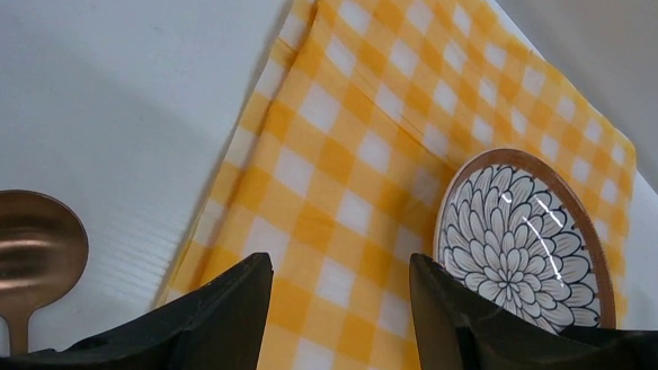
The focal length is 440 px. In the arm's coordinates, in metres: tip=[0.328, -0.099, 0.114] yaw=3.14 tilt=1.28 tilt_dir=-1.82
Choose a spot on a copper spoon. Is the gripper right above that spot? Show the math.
Copper spoon: pixel (34, 245)
Spot straight below the gripper: (227, 294)
Error right in the image ≈ -0.085 m
Error up in the image ≈ 0.011 m
Image right, in the arm's axes = (cos(yaw), sin(yaw)) = (cos(3.14), sin(3.14)) = (-1.000, 0.002)
Image up, in the arm's axes = (-sin(yaw), cos(yaw)) = (-0.002, -1.000)
Move = error right · image right + error up · image up = -0.085 · (-1.000, 0.002) + 0.011 · (-0.002, -1.000) = (0.085, -0.011) m
Goal = tip + move = (0.328, -0.099) + (0.085, -0.011) = (0.413, -0.110) m
Length of the move = √(0.085² + (-0.011)²) = 0.086 m
Lined up (within 0.02 m)? 0.086 ≥ 0.02, so no
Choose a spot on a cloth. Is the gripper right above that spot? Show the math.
Cloth: pixel (338, 164)
Spot straight below the gripper: (227, 294)
Error right in the image ≈ 0.066 m
Error up in the image ≈ 0.089 m
Image right, in the arm's axes = (cos(yaw), sin(yaw)) = (cos(3.14), sin(3.14)) = (-1.000, 0.002)
Image up, in the arm's axes = (-sin(yaw), cos(yaw)) = (-0.002, -1.000)
Move = error right · image right + error up · image up = 0.066 · (-1.000, 0.002) + 0.089 · (-0.002, -1.000) = (-0.066, -0.089) m
Goal = tip + move = (0.328, -0.099) + (-0.066, -0.089) = (0.262, -0.188) m
Length of the move = √((-0.066)² + (-0.089)²) = 0.111 m
Lined up (within 0.02 m)? 0.111 ≥ 0.02, so no
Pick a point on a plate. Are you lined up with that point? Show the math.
Plate: pixel (524, 243)
Spot straight below the gripper: (227, 294)
Error right in the image ≈ 0.263 m
Error up in the image ≈ 0.063 m
Image right, in the arm's axes = (cos(yaw), sin(yaw)) = (cos(3.14), sin(3.14)) = (-1.000, 0.002)
Image up, in the arm's axes = (-sin(yaw), cos(yaw)) = (-0.002, -1.000)
Move = error right · image right + error up · image up = 0.263 · (-1.000, 0.002) + 0.063 · (-0.002, -1.000) = (-0.263, -0.062) m
Goal = tip + move = (0.328, -0.099) + (-0.263, -0.062) = (0.065, -0.161) m
Length of the move = √((-0.263)² + (-0.062)²) = 0.270 m
Lined up (within 0.02 m)? 0.270 ≥ 0.02, so no
